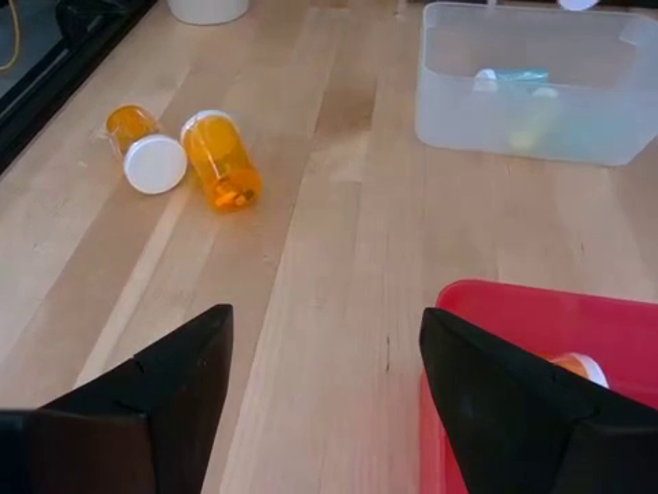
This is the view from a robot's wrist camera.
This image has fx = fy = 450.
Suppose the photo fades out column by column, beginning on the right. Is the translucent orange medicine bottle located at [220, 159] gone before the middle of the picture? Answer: no
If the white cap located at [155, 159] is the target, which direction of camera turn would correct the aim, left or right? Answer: left
